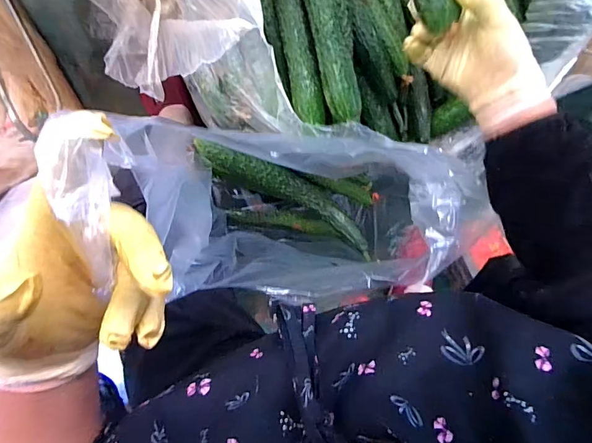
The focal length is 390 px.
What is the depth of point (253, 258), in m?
0.404
